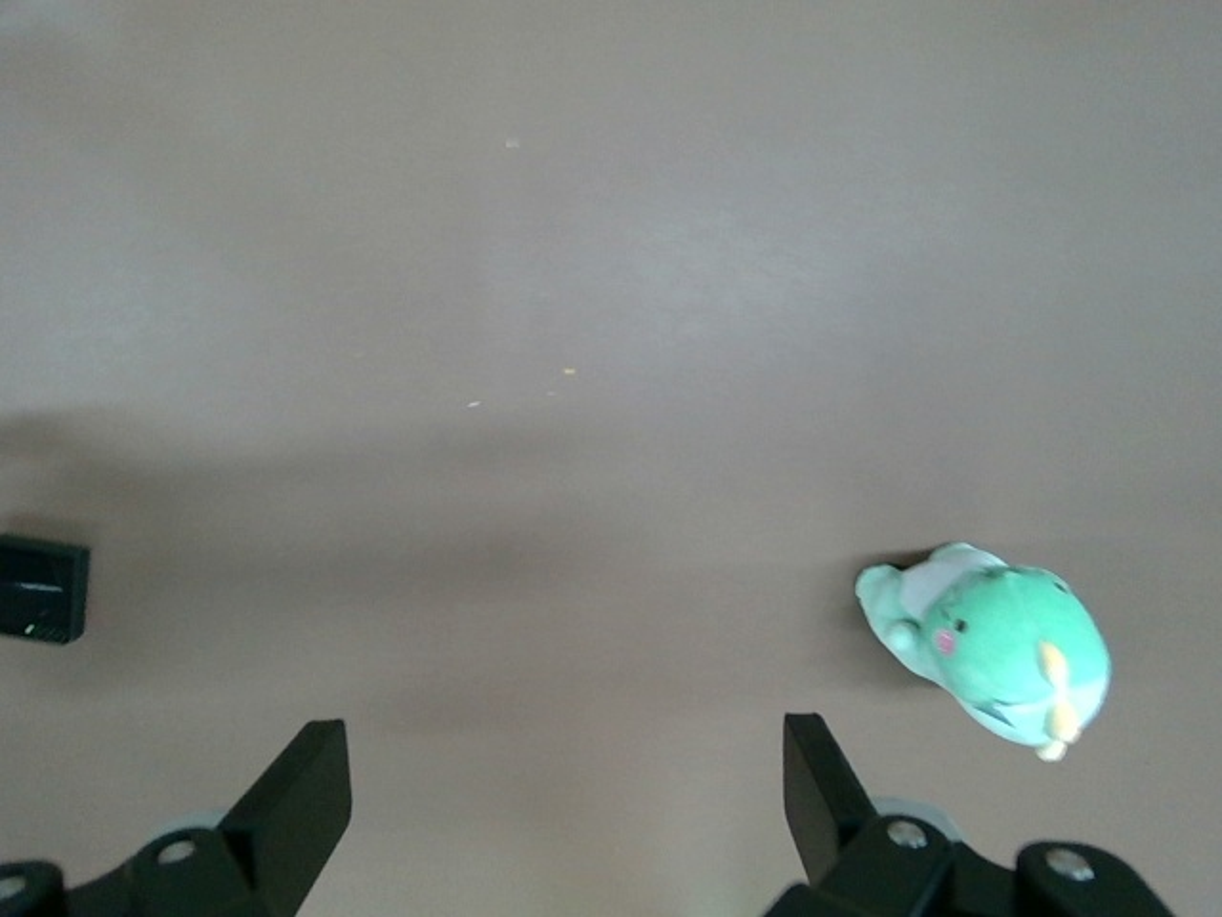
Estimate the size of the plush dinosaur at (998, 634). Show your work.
Physical size ~ 15.3 cm
Edge pixels: (910, 567), (1098, 711)
Size in the image = sqrt((1098 - 910)**2 + (711 - 567)**2) = 237 px
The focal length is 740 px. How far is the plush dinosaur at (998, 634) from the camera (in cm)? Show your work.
Depth = focal length * physical size / size in the image = 740 * 15.3 / 237 = 47.8 cm
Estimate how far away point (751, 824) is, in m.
0.649
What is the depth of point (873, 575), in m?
0.594
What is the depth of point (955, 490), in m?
0.600
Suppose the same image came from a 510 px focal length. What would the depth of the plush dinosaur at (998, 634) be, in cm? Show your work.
Depth = focal length * physical size / size in the image = 510 * 15.3 / 237 = 32.9 cm
